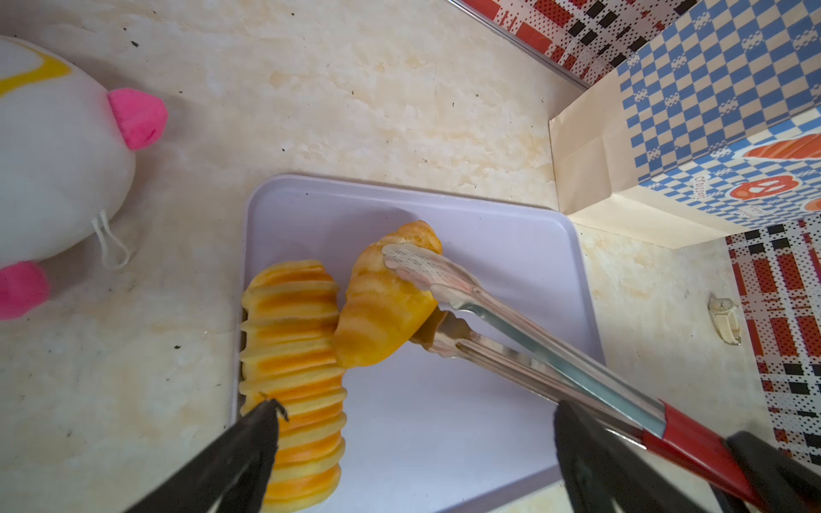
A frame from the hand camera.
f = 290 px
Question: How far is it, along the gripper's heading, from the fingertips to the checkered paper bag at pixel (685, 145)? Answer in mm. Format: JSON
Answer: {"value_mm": 226}

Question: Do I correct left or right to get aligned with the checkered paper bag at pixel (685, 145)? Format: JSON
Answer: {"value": "right"}

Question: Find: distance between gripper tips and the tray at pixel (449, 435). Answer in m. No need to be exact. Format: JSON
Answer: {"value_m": 0.19}

